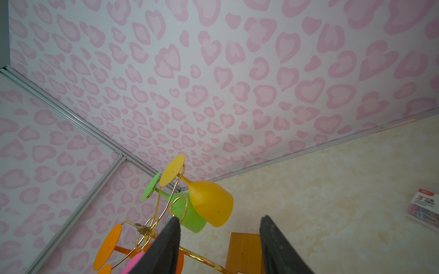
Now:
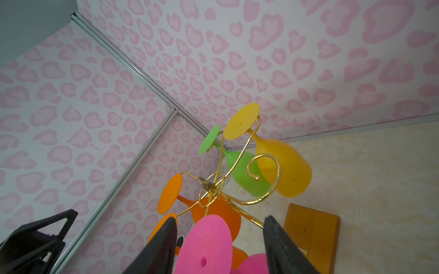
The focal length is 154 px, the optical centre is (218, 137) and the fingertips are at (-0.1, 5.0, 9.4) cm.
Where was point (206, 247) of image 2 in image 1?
out of view
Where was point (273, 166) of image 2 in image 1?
[202, 202]
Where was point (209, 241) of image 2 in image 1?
out of view
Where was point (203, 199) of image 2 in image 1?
[139, 244]
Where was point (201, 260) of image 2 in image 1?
out of view
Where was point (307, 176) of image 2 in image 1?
[229, 205]
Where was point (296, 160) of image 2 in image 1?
[220, 194]
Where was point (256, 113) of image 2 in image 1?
[182, 163]
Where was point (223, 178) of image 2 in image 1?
[158, 220]
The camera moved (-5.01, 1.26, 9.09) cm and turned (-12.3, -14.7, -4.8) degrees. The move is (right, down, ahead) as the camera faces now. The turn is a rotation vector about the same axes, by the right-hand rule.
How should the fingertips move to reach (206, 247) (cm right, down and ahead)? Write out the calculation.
Match in image 1: out of view, so can't triangulate
Depth by eye ≈ 14.4 cm
Right of the camera ≈ -1.1 cm
Down from the camera ≈ 9.6 cm
From the fingertips = (right, down, depth) - fingertips = (-1.1, 9.6, 14.4) - (-0.1, 5.0, 9.4) = (-1.0, 4.6, 5.0) cm
Between the fingers? no
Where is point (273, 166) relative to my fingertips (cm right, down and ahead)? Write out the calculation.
Match in image 1: (202, 202)
Lens distortion: small
Corrected for the turn = (202, 202) rotated by (12.3, 14.7, 4.8) degrees = (238, 166)
Parallax in x = 238 - 273 = -35 px
Pixels from centre = 238 - 218 = 20 px
Depth = (focal length × move right - pixels from centre × move ahead) / parallax = (154 × (-5.01) - 20 × 9.09) / (-35) = (-771.54 - 181.8) / (-35) = -953.34 / (-35) = 27.2 cm
Right of the camera ≈ 9.8 cm
Down from the camera ≈ 4.7 cm
From the fingertips = (right, down, depth) - fingertips = (9.8, 4.7, 27.2) - (-0.1, 5.0, 9.4) = (9.9, -0.3, 17.8) cm
Between the fingers? no
